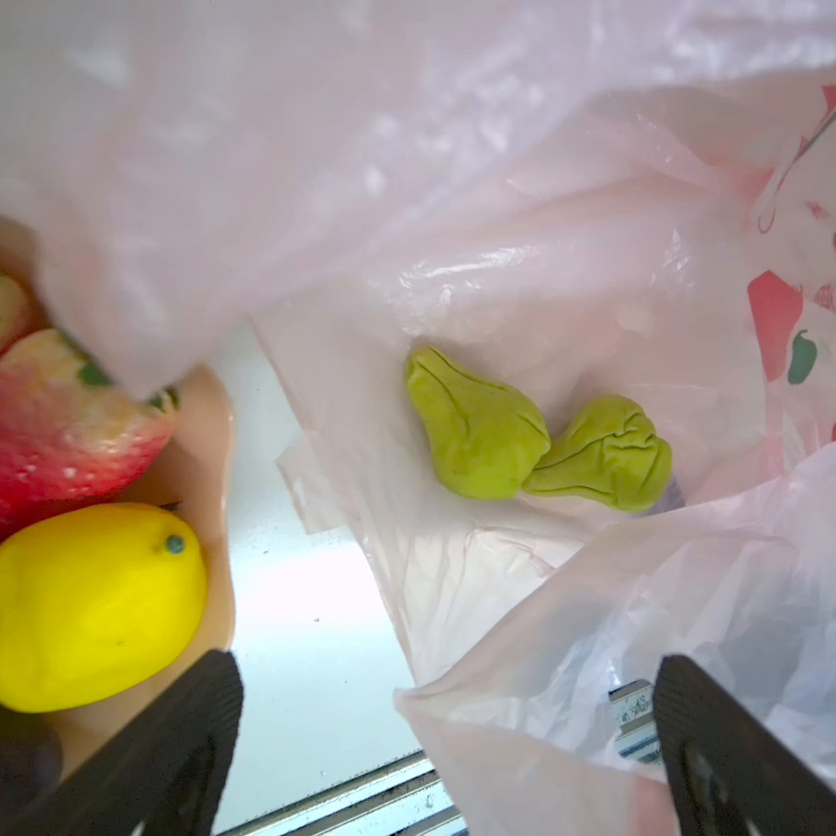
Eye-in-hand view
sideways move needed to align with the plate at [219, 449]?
9.2 cm left.
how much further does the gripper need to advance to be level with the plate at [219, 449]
9.9 cm.
